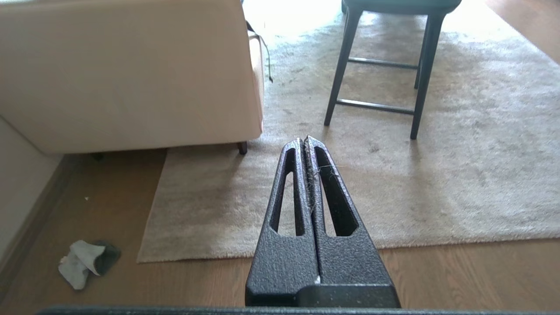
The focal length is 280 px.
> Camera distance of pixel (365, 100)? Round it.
approximately 136 cm
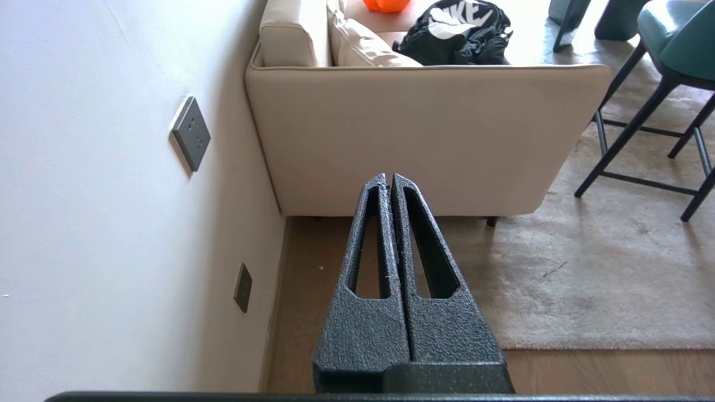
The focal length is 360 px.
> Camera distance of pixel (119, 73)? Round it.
approximately 39 cm
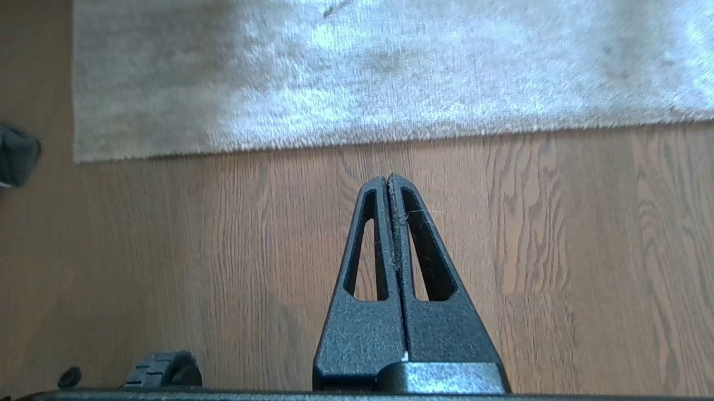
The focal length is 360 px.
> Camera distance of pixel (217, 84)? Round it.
approximately 63 cm
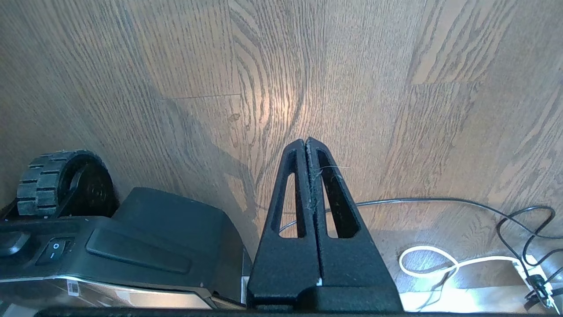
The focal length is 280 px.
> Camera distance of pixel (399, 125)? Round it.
approximately 46 cm
